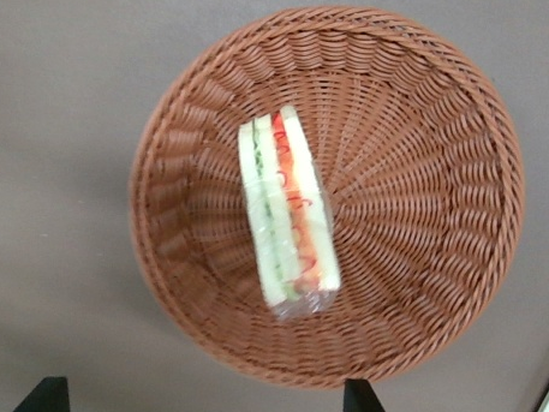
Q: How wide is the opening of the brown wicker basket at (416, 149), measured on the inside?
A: 11 in
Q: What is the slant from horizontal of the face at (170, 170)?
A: 61 deg
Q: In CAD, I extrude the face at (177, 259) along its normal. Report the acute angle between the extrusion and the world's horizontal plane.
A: 33 deg
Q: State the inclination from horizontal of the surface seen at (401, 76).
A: 67 deg
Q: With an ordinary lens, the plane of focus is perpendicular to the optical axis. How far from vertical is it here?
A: 79 deg
